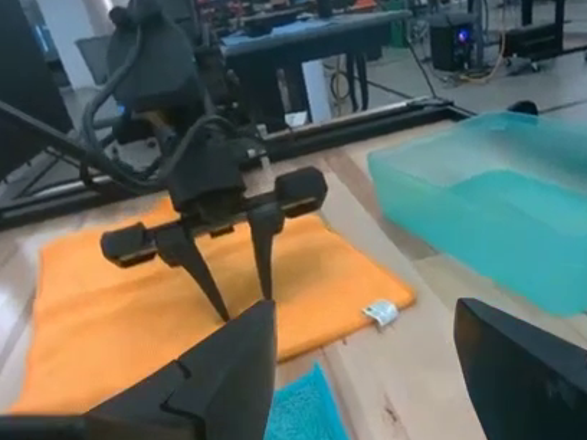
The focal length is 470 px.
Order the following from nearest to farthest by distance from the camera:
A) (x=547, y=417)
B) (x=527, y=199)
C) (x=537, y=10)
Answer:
(x=547, y=417), (x=527, y=199), (x=537, y=10)

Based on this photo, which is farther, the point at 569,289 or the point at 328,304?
the point at 328,304

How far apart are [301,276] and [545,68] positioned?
4793 millimetres

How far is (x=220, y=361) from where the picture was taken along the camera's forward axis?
0.236 feet

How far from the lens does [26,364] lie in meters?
0.387

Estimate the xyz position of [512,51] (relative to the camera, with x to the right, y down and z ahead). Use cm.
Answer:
(212.7, -163.8, 442.4)

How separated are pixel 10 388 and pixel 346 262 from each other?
288 millimetres

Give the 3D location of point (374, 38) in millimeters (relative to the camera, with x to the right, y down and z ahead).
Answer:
(198, -440, 1129)

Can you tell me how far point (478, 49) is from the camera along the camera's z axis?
13.907 feet

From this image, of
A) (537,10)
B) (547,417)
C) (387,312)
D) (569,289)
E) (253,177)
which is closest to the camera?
(547,417)

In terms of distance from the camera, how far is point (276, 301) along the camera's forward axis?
39.4cm

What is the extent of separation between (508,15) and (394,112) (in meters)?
4.553

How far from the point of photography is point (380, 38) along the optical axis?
1.135m

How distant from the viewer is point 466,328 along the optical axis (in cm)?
9.7

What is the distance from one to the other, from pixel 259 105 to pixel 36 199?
54.3 centimetres

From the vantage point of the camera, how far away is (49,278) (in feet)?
1.725

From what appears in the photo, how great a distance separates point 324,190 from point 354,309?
10.1cm

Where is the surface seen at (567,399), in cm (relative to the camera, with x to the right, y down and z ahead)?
(3.9, 2.6, 6.3)

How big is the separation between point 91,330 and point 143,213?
0.875 feet

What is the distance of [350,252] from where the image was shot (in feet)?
1.451

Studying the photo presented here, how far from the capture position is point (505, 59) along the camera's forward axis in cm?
454.6

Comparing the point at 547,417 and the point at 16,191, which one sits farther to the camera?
the point at 16,191
